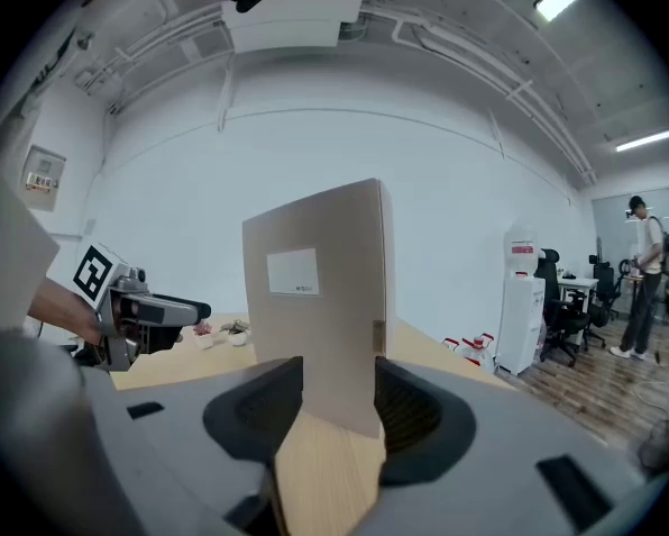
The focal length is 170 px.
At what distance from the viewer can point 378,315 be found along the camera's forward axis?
15.7 cm

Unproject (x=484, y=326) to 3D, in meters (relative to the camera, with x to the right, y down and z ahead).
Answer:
(1.243, 0.481, 1.072)

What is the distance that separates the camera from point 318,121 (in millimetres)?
949

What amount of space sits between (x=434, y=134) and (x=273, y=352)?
5.537 ft

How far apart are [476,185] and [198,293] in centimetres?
217.7

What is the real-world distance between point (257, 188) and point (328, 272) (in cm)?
99.5

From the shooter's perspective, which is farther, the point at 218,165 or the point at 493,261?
the point at 493,261

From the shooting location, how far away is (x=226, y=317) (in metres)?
0.801

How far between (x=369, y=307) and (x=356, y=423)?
17.2 centimetres

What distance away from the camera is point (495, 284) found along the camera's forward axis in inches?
42.38

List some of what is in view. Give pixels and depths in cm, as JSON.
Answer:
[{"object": "box", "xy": [319, 294], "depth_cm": 19.0}]

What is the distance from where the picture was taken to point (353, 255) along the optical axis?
16.6 centimetres

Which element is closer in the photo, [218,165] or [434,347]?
[434,347]

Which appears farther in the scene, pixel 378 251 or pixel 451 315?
pixel 451 315

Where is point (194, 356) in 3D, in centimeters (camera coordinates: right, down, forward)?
(-40.0, 24.7, 37.1)

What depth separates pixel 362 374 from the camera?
17.1 centimetres

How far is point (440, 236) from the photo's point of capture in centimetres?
102.4

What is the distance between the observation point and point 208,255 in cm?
90.2
